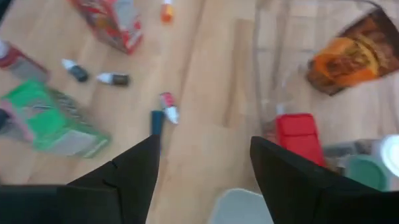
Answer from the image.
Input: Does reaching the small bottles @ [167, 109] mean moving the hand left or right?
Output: The answer is left.
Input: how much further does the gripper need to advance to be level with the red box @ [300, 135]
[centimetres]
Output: Roughly 12.1 cm.
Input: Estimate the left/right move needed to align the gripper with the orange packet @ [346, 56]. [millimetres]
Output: It's 201 mm to the right.
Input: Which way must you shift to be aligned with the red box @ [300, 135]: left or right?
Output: It's right for the red box @ [300, 135].
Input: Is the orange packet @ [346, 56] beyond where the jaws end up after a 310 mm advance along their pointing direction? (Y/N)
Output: N.
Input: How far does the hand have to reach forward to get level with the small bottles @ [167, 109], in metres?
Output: Around 0.200 m forward.
